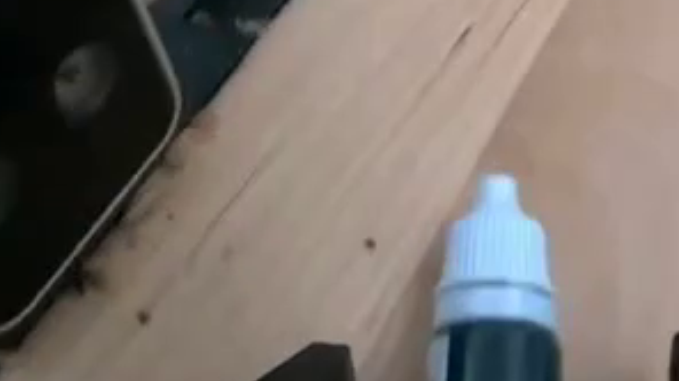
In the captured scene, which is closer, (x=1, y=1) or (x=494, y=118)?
(x=1, y=1)

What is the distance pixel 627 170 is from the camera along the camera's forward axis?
12.5 centimetres

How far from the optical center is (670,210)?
0.122 metres

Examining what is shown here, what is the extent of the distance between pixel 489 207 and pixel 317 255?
1.10 inches

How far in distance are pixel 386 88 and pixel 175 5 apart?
0.040 metres

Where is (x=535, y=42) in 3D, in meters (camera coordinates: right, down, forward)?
(0.037, -0.028, 0.137)

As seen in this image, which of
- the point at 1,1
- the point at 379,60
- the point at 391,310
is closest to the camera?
the point at 1,1

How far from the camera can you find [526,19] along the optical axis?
13.9 centimetres

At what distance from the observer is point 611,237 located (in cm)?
11.9

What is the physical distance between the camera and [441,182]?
0.124 metres

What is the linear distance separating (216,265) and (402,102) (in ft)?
0.138

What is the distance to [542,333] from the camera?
97mm

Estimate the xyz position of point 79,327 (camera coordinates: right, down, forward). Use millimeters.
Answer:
(-37, 20, 112)

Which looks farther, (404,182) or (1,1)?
(404,182)

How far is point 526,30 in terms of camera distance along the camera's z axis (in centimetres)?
13.8

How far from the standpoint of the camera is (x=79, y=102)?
0.312ft

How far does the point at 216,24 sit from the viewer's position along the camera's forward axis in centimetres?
13.7

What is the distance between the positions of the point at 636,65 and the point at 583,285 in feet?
0.153

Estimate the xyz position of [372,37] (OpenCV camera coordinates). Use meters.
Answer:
(0.006, -0.027, 0.136)

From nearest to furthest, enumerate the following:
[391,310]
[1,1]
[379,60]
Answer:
[1,1] → [391,310] → [379,60]

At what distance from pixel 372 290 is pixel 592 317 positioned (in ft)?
0.116

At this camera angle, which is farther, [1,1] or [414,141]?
[414,141]

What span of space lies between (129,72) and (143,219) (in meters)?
0.028
